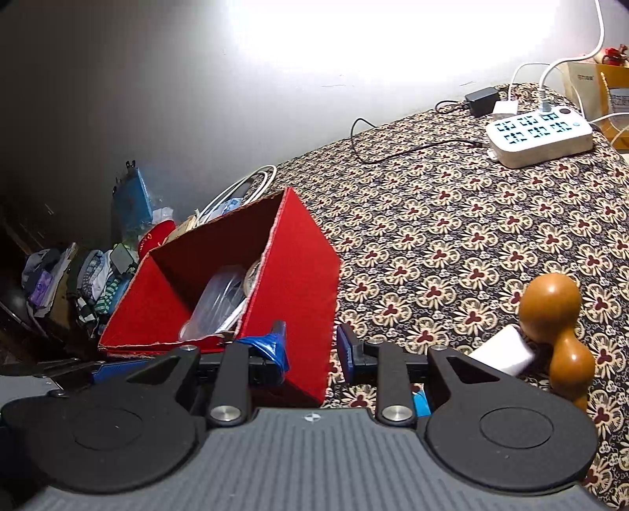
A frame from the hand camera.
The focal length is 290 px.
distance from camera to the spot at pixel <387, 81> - 20.6 inches
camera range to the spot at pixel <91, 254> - 28.4 inches
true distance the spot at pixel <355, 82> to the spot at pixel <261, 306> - 21.1 inches
